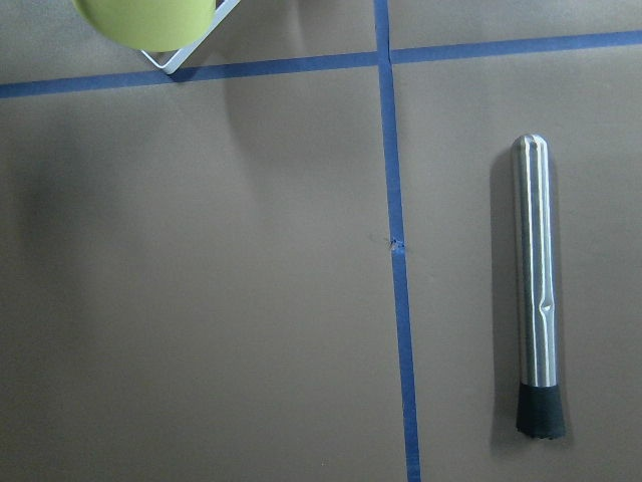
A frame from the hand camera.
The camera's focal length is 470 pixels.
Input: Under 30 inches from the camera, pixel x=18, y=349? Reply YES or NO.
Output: YES
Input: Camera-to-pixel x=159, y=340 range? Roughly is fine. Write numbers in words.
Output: Fourteen inches
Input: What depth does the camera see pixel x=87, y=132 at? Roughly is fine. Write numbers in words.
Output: Thirteen inches
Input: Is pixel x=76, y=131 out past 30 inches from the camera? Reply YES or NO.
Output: NO
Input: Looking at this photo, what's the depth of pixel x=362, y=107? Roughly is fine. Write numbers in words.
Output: Thirteen inches
